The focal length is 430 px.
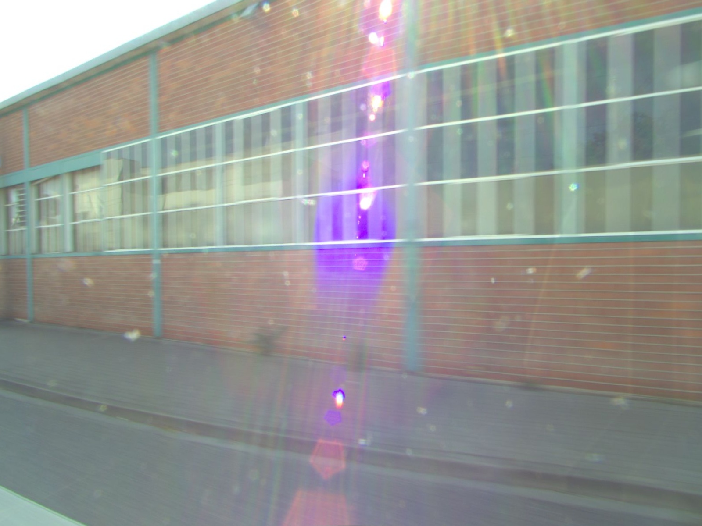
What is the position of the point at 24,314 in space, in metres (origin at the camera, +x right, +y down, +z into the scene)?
(-8.14, 1.24, 10.67)

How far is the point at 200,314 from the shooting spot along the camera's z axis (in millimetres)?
7225

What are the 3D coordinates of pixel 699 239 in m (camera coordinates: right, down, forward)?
(3.25, -0.21, 4.05)

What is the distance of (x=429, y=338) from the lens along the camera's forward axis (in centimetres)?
511

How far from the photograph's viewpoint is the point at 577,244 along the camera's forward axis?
4453 mm

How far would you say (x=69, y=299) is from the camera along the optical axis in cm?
949

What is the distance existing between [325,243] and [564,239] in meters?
3.30

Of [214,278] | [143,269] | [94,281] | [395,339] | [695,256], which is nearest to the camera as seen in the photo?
[695,256]

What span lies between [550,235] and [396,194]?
7.43 ft

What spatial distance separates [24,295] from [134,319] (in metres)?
4.68

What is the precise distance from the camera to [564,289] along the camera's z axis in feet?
14.9

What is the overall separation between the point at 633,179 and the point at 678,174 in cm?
38

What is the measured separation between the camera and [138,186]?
936 cm

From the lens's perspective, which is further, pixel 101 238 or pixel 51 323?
pixel 51 323

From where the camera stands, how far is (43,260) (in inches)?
398

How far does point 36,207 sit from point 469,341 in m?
10.9

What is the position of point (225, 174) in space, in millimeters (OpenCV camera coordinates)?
(-2025, -1380, 6973)

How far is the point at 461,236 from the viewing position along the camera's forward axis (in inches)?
222

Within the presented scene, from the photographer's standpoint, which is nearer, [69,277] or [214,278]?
[214,278]

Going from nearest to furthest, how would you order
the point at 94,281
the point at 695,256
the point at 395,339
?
the point at 695,256
the point at 395,339
the point at 94,281

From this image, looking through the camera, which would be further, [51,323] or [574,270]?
[51,323]

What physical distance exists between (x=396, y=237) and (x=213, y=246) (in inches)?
150

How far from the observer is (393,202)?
6168mm
